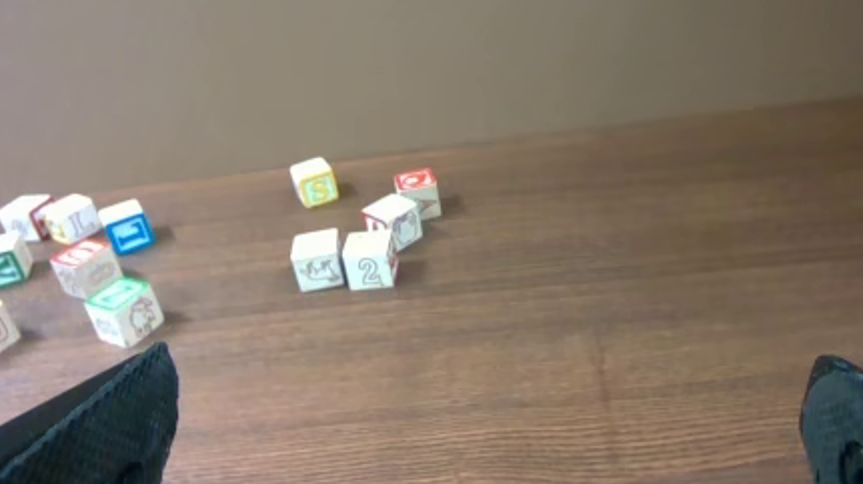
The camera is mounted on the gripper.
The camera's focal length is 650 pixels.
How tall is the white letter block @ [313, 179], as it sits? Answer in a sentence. As it sits, the white letter block @ [313, 179] is 3.1 centimeters tall.
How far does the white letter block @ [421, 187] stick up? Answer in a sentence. In this pose, the height of the white letter block @ [421, 187] is 3.2 centimeters.
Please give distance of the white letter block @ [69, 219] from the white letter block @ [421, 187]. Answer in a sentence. The 3D distance between the white letter block @ [69, 219] and the white letter block @ [421, 187] comes to 30.1 centimeters.
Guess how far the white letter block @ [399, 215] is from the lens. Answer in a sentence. The camera sees the white letter block @ [399, 215] at a depth of 47.6 centimeters.
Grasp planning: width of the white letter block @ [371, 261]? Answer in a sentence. The white letter block @ [371, 261] is approximately 3.6 centimeters in width.
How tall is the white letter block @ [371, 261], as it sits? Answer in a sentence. In this pose, the height of the white letter block @ [371, 261] is 3.2 centimeters.
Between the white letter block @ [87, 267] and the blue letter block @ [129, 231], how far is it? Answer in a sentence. The actual distance between the blue letter block @ [129, 231] and the white letter block @ [87, 267] is close to 5.5 centimeters.
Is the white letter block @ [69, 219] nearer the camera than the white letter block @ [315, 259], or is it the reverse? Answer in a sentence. In the comparison between the white letter block @ [69, 219] and the white letter block @ [315, 259], the closer to the camera is the white letter block @ [315, 259].
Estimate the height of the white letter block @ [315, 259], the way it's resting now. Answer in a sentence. In this pose, the height of the white letter block @ [315, 259] is 3.2 centimeters.
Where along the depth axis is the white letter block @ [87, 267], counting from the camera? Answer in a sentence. The white letter block @ [87, 267] lies at roughly 46.8 centimeters from the camera.
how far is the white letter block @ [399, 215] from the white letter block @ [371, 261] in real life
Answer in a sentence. From the white letter block @ [371, 261] to the white letter block @ [399, 215] it is 5.1 centimeters.
